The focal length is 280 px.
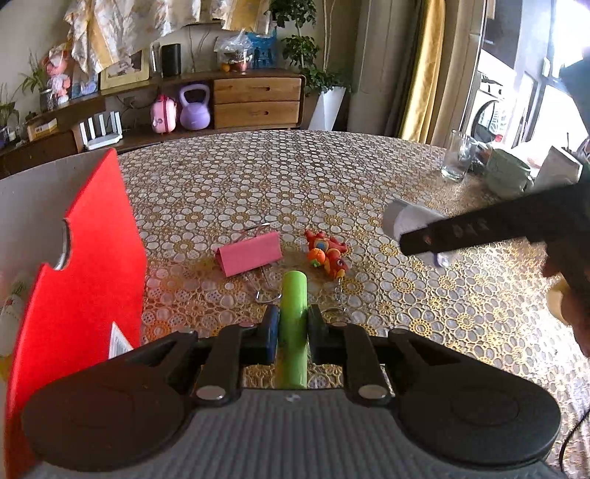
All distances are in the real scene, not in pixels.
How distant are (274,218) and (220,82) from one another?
4.368 ft

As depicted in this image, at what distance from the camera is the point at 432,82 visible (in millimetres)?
1288

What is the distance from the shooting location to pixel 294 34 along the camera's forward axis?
136.6cm

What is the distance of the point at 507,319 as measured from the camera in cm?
19.7

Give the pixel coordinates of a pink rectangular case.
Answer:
(251,253)

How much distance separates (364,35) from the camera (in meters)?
1.30

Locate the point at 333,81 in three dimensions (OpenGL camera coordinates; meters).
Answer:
(0.251, 0.985, -1.445)

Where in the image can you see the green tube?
[293, 328]

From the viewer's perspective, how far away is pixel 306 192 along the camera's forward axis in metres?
0.33

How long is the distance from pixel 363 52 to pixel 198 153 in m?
1.57

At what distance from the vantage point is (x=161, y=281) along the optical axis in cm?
20.9

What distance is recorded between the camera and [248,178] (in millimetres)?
345

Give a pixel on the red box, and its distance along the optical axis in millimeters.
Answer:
[85,265], 104 millimeters

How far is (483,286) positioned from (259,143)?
1.283 feet

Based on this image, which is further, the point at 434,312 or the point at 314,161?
the point at 314,161

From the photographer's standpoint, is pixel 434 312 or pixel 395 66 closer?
pixel 434 312

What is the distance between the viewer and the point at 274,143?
44.3 cm

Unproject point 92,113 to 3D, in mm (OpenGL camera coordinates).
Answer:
(-1176, 775, -1165)

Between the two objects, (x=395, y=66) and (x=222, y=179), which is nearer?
(x=222, y=179)

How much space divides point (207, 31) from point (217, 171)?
1594 millimetres
